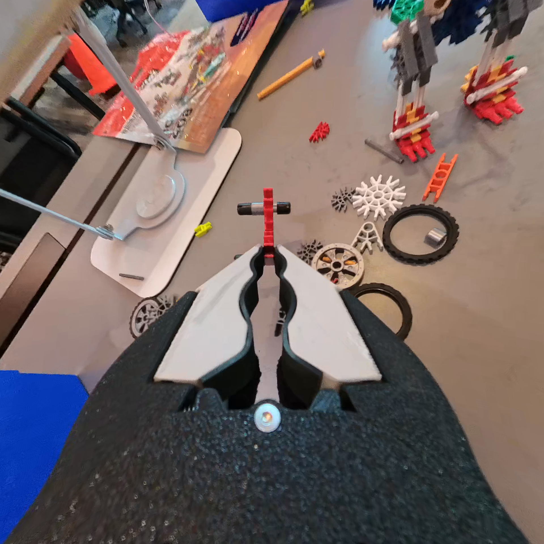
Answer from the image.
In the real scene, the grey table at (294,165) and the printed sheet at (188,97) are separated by 23.4 cm, point to point.
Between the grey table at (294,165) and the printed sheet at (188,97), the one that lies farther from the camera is the printed sheet.
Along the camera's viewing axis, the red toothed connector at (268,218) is 15.4 cm out.
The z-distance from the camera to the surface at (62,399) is 21.3 cm.
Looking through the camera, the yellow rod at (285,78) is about 26.9 cm away.
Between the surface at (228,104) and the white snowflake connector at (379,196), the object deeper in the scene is the surface at (228,104).
